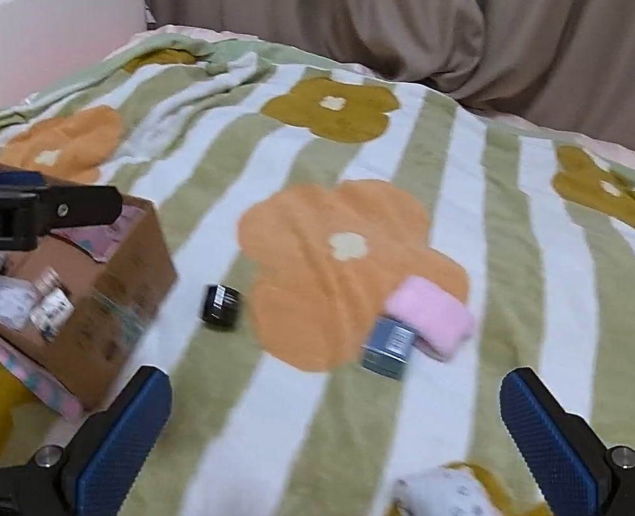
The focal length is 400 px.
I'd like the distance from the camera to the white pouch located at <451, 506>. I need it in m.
Estimated at 0.220 m.
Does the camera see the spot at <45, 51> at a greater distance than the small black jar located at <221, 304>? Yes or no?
yes
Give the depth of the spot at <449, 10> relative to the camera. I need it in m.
Around 0.714 m.
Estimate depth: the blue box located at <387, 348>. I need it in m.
The camera is 0.326 m from the blue box located at <387, 348>.
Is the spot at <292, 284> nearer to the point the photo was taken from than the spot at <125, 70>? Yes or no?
yes
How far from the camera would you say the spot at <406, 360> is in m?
0.321 m.
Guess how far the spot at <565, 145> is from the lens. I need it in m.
The spot at <565, 145> sits about 0.667 m away.
